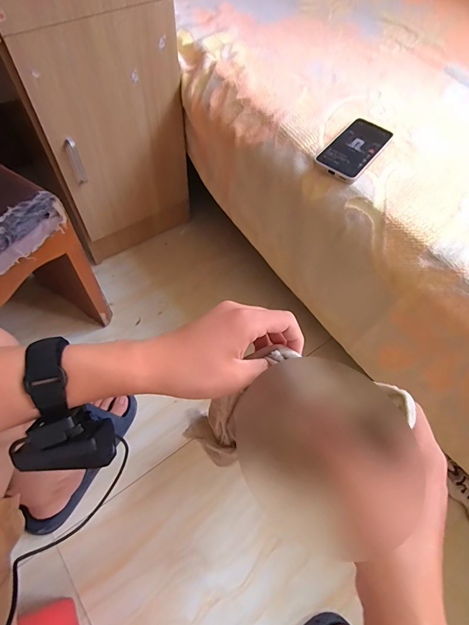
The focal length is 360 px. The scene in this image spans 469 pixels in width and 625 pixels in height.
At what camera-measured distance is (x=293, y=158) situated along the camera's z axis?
647 millimetres

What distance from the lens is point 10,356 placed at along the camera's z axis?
26.3 centimetres

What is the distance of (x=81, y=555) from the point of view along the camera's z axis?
2.254 ft

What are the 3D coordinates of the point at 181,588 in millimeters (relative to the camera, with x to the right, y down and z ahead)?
(-99, 513, 670)

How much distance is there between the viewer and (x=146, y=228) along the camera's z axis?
1054mm

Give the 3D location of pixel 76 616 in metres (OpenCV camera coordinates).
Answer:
(-0.274, 0.528, 0.626)

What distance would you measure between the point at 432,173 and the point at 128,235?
0.76m

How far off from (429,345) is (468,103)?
0.54 metres

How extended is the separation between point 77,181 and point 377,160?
62.2cm

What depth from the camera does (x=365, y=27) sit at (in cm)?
90.9

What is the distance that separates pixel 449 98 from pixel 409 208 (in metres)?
0.38

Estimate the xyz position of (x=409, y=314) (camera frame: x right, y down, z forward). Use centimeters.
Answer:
(28.2, 0.3, 58.2)

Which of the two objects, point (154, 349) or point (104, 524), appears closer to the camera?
point (154, 349)

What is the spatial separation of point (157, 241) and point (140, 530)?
0.77 metres

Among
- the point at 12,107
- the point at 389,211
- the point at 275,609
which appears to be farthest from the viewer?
the point at 12,107

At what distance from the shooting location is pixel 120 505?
2.415ft

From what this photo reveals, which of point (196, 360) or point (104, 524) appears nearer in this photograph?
point (196, 360)

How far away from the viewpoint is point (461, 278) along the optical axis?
1.674ft

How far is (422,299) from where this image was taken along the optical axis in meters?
0.55

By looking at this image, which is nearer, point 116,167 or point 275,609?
point 275,609

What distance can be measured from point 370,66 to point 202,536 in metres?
1.06

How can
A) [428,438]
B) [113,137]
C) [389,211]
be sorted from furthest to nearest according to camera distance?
[113,137] → [389,211] → [428,438]

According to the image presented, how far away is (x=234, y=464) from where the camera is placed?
78.2cm
